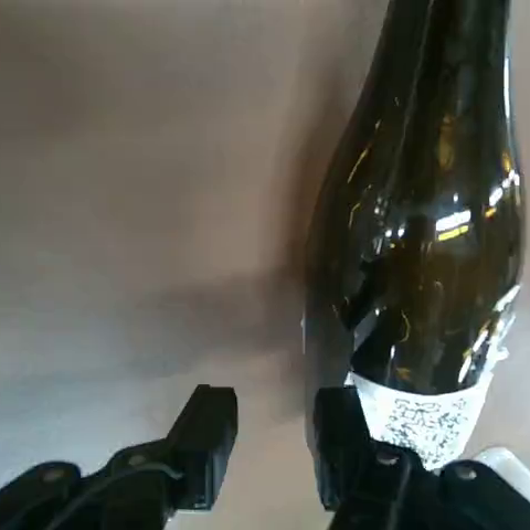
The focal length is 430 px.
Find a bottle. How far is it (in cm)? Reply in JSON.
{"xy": [415, 245], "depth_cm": 13.6}
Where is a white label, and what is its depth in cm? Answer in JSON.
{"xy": [432, 425], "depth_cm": 16.6}
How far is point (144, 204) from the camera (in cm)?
15.6
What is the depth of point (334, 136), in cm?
17.9
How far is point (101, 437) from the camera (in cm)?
20.2
